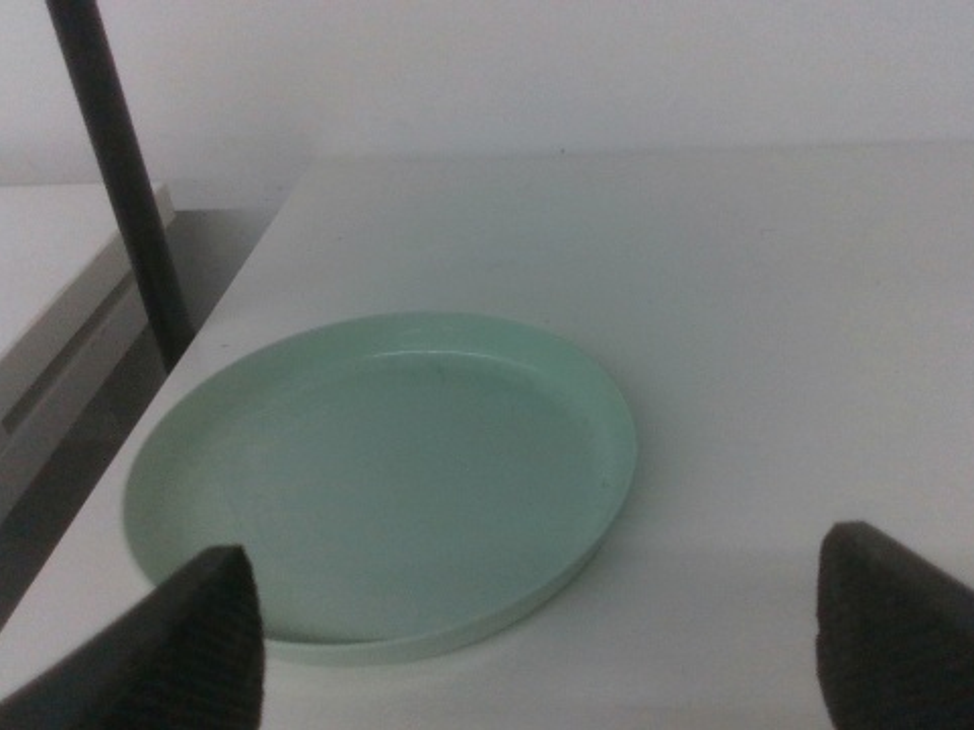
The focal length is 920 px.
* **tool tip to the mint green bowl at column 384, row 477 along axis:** 8.5 inches
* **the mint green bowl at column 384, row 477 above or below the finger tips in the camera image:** above
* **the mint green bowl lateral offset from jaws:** left by 2.1 inches
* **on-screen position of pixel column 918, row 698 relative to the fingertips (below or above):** below
